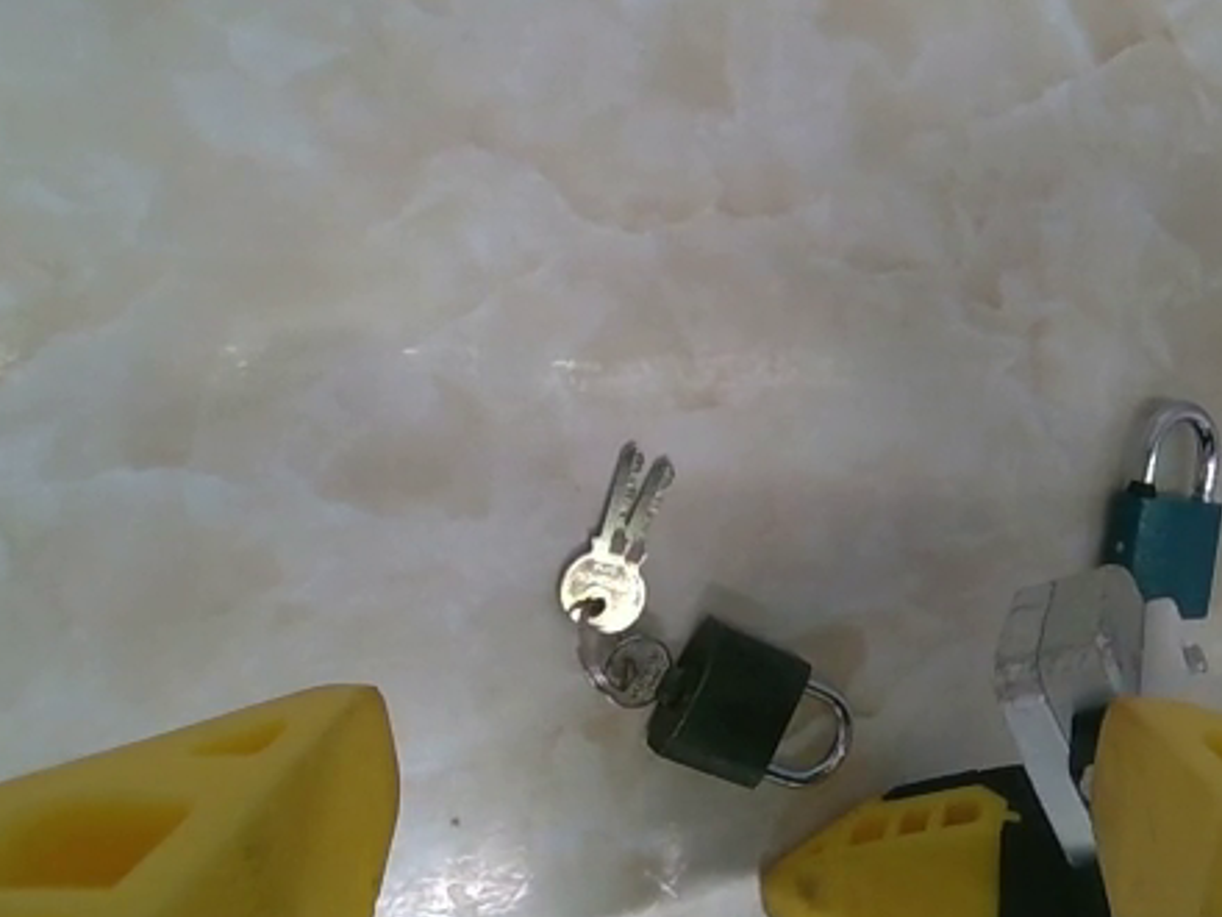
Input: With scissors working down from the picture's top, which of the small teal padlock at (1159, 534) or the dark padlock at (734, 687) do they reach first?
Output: The small teal padlock
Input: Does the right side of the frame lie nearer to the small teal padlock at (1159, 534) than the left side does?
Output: Yes
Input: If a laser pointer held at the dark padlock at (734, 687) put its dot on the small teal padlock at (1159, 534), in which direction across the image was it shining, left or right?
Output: Right
